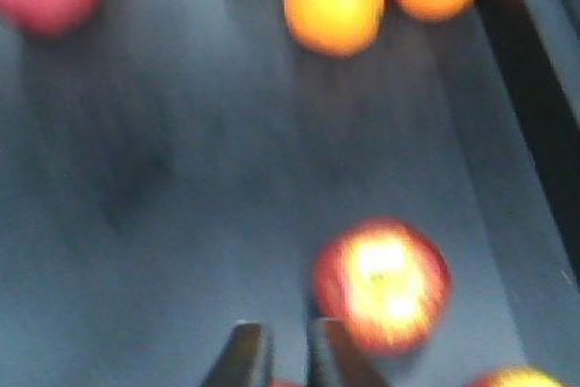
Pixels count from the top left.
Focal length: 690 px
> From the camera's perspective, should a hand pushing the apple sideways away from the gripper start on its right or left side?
left
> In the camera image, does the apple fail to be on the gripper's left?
yes
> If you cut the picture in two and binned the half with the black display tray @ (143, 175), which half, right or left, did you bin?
left
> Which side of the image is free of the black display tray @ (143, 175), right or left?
right
